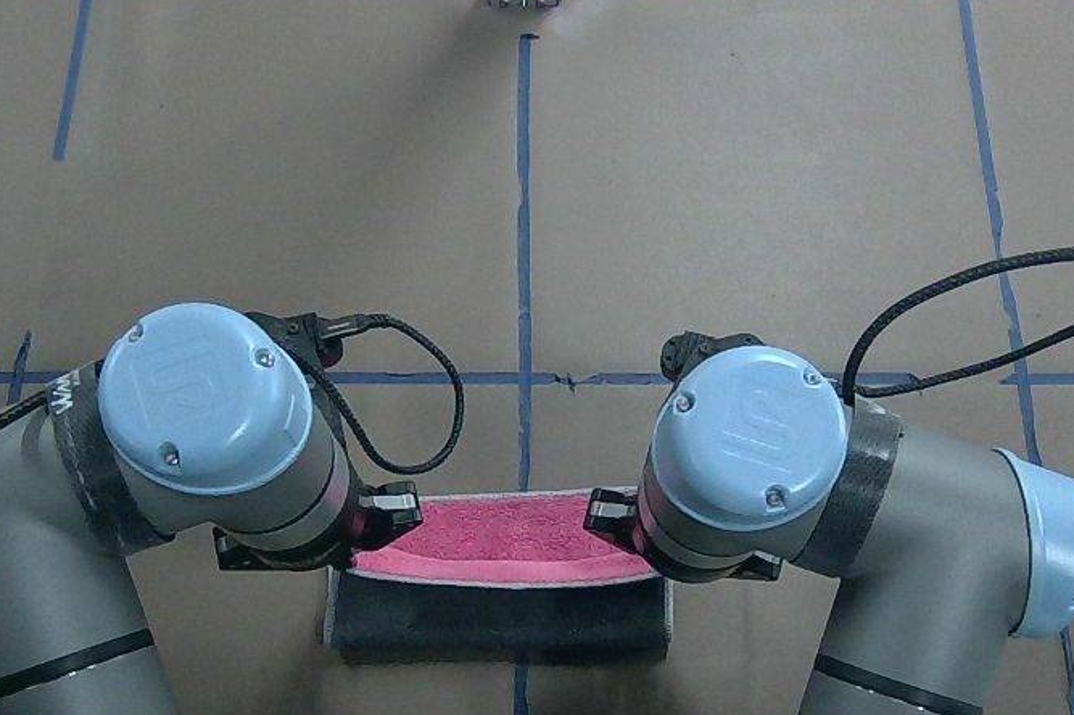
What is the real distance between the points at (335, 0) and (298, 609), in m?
0.58
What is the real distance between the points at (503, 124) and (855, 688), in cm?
67.0
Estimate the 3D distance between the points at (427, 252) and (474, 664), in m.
0.35
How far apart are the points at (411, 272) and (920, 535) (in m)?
0.57
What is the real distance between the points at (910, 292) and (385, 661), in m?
0.52
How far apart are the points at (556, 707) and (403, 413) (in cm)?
26.4
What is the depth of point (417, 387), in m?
0.89
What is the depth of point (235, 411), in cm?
44.2
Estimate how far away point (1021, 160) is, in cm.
97.7
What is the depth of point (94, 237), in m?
0.94
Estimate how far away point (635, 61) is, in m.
1.02
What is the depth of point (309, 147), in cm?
97.7
